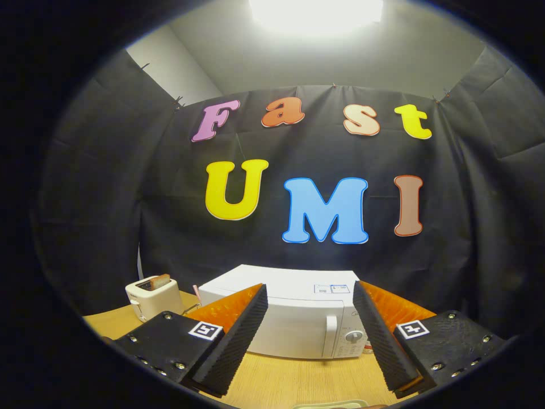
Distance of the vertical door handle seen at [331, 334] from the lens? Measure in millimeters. 286 mm
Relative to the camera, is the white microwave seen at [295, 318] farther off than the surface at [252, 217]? no
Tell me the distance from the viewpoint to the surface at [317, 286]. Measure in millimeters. 427 mm
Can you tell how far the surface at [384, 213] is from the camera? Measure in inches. 25.1 in
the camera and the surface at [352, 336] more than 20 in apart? no
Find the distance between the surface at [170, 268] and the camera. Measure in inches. 32.4 in
